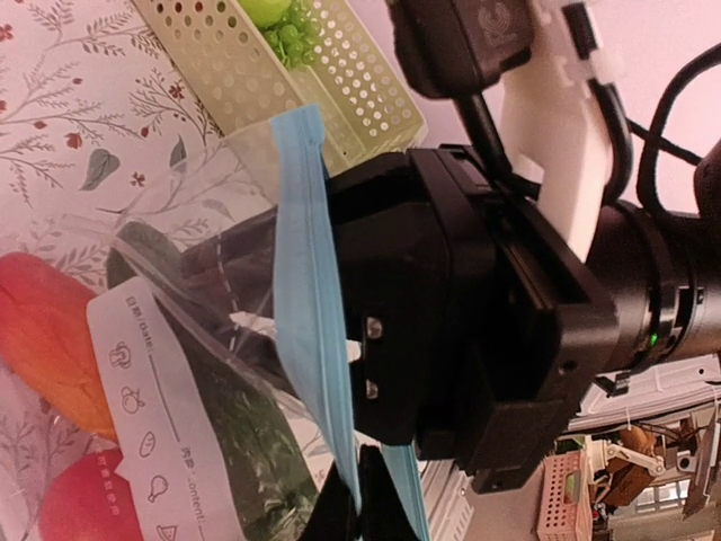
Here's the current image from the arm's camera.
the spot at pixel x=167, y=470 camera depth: 114 mm.
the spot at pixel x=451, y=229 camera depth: 72 mm.
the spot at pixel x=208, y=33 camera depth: 223 mm.
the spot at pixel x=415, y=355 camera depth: 79 mm.
